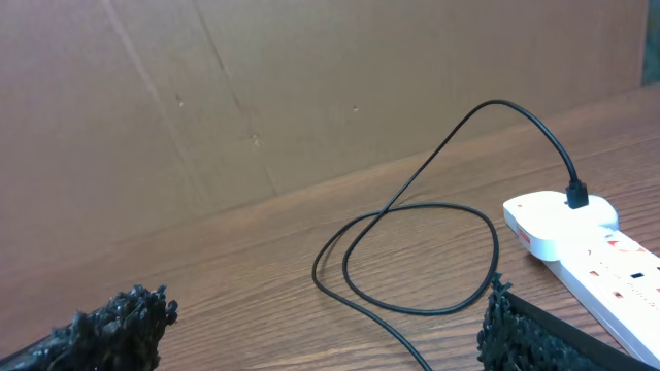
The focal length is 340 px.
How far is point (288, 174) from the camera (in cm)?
65.0
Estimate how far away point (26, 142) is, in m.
0.64
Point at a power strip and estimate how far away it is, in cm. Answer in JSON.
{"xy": [603, 266], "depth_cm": 25.8}
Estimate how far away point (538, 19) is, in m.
0.52
